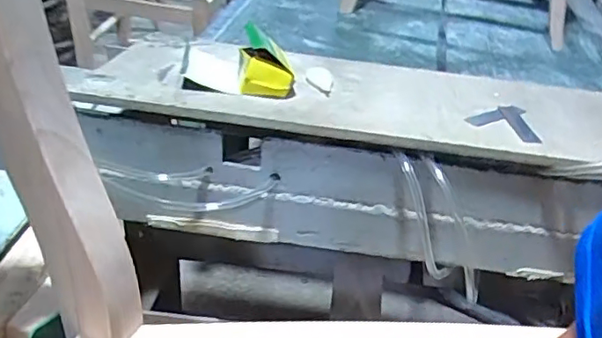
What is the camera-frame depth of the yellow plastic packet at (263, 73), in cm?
73.2
